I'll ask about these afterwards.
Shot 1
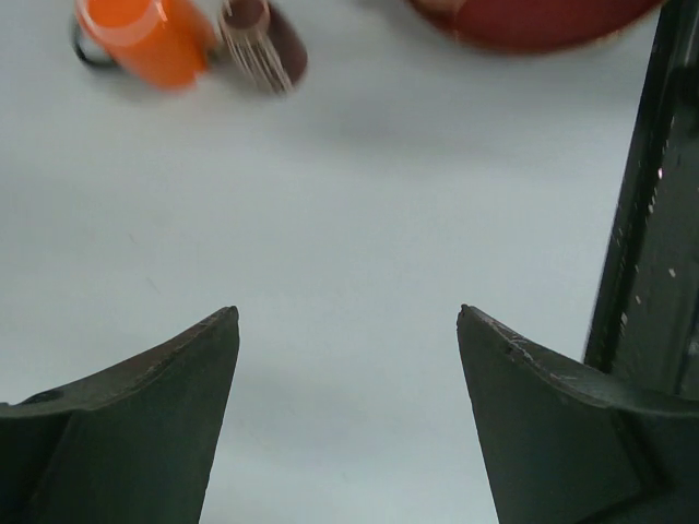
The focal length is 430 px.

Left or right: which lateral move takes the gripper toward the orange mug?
left

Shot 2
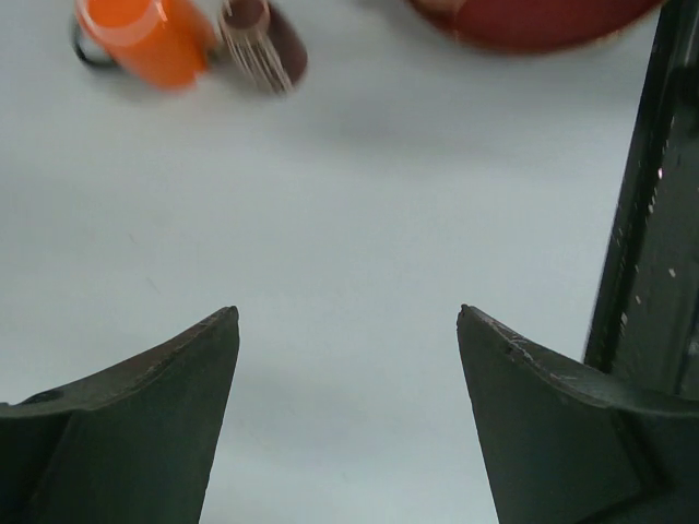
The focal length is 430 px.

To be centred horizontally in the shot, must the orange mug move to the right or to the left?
right

